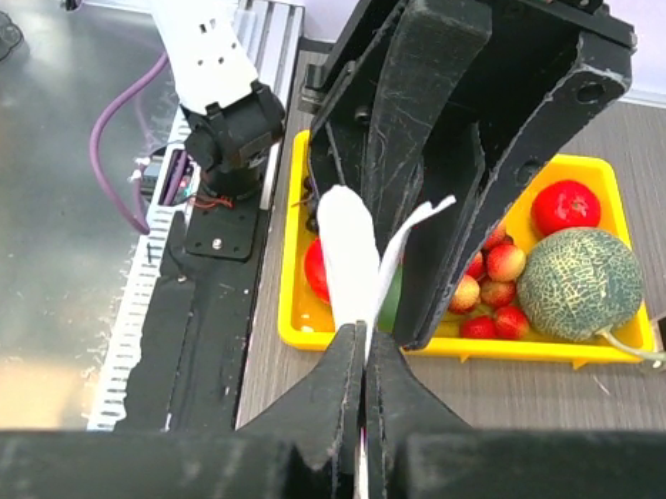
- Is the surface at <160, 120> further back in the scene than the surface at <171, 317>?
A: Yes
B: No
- A
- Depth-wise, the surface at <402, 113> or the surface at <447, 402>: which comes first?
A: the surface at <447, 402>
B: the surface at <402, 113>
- B
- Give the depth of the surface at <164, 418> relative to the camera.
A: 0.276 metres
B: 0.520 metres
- B
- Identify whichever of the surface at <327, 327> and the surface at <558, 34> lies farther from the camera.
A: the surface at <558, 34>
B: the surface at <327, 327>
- B
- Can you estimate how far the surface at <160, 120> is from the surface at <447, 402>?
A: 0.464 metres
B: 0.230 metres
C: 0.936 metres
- A
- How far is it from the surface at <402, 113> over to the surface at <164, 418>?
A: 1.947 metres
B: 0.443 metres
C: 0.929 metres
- B
